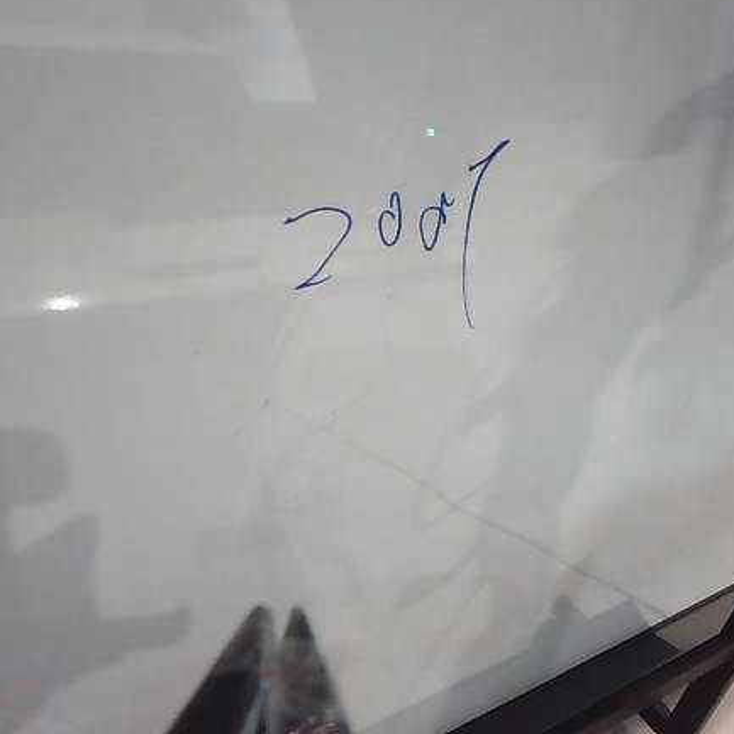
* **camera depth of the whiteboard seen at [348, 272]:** 29 cm
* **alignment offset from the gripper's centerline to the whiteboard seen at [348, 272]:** right: 1 cm, then down: 4 cm
